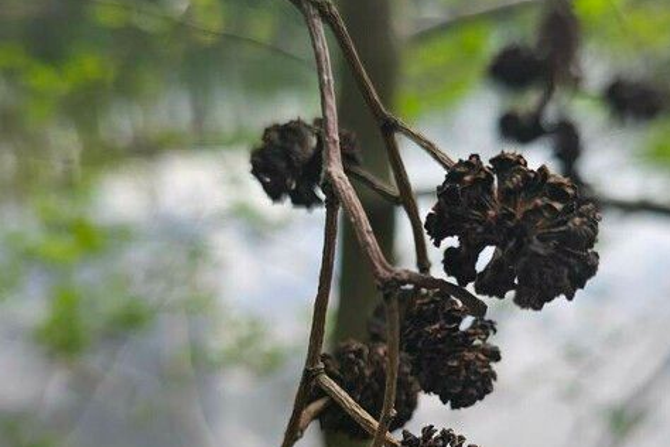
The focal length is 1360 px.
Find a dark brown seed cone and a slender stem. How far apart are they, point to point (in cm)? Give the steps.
Dark brown seed cone: at (516, 229), depth ≈ 15.0 cm
Slender stem: at (307, 369), depth ≈ 14.7 cm
Offset in the image plane ≈ 2.8 cm
Depth offset = 15.0 − 14.7 = 0.3 cm
Straight-line distance = √(offset in the image plane² + depth offset²) = √(2.8² + 0.3²) = 2.8 cm
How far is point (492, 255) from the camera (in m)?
0.152
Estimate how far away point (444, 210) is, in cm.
15.0
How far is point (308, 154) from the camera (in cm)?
17.1
